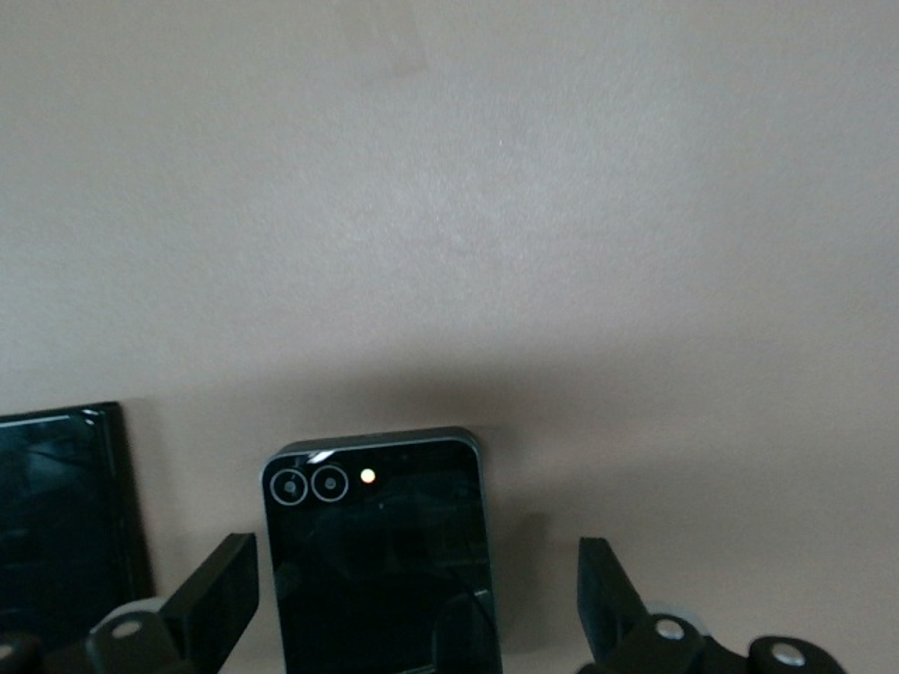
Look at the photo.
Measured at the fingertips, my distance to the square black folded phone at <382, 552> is 1.4 cm.
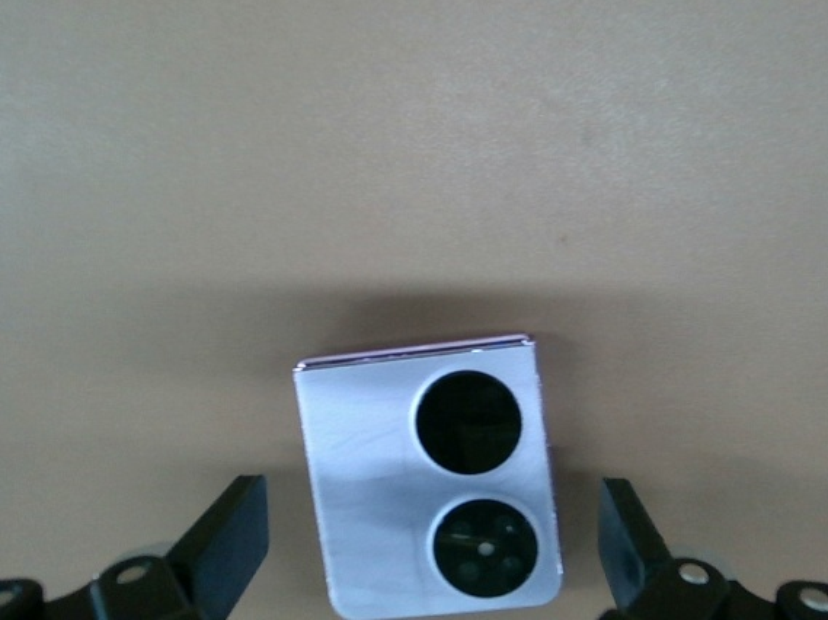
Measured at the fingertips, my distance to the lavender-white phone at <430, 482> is 0.7 cm.
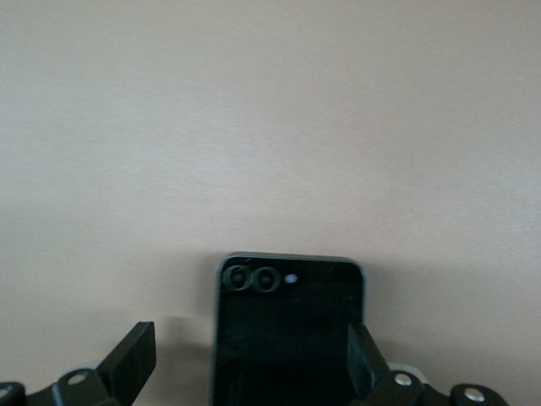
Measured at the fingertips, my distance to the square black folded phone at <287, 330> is 2.3 cm.
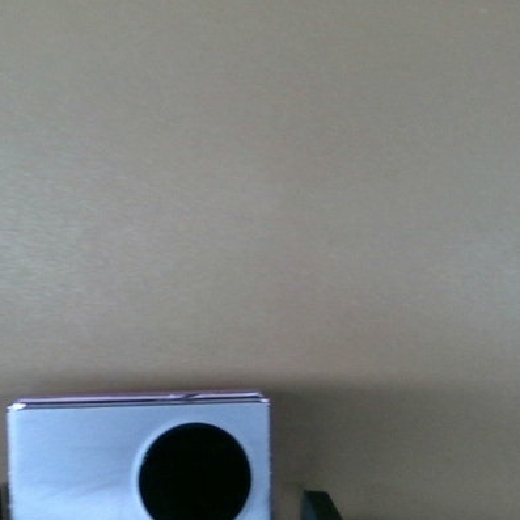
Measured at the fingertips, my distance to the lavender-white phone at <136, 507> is 3.5 cm.
